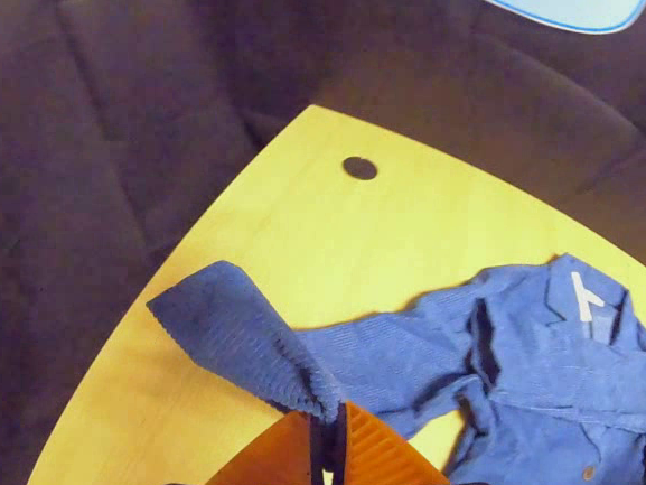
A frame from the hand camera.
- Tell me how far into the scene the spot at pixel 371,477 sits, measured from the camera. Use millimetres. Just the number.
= 78
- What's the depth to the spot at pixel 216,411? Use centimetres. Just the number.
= 28.2
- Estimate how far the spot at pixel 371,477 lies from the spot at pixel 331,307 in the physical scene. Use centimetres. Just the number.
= 28.8
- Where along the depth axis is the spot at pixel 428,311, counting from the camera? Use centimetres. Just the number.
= 35.5
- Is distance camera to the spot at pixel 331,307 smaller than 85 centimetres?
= yes
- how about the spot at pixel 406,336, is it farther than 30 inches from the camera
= no
